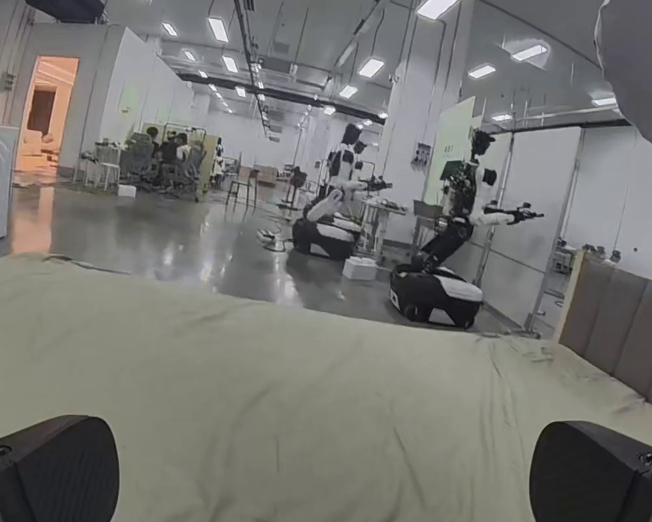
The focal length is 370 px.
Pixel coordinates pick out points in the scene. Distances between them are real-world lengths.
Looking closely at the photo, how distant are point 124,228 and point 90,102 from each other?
4194 millimetres

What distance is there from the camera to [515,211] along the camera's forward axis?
8.489 ft

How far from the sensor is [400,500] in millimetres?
432

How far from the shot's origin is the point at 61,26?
5.21 meters

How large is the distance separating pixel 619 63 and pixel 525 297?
2.19m

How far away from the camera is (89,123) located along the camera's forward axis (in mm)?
5849

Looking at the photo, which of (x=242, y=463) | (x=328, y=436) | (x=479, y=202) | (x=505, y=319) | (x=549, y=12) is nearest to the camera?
(x=242, y=463)

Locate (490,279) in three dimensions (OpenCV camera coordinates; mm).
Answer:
(1662, 202, 3510)

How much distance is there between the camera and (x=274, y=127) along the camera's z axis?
7.77 meters

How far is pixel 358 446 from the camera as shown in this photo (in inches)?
21.32

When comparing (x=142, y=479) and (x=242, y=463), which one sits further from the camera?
(x=242, y=463)

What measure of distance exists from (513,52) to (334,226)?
20.777ft

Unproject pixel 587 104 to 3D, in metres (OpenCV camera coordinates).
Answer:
(6.589, -3.854, 7.261)

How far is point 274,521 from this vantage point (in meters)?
0.36

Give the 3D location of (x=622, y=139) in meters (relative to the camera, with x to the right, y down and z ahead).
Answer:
(7.037, -2.800, 6.644)

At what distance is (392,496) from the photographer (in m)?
0.44

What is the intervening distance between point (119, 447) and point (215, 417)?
0.538 ft

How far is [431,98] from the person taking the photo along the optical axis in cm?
607.9

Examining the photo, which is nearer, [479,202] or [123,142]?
[479,202]

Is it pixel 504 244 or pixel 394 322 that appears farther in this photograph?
pixel 504 244

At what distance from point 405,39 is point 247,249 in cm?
507.4

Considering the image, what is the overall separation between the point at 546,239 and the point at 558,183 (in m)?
0.47

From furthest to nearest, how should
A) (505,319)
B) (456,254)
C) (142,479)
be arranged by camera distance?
(456,254) > (505,319) > (142,479)
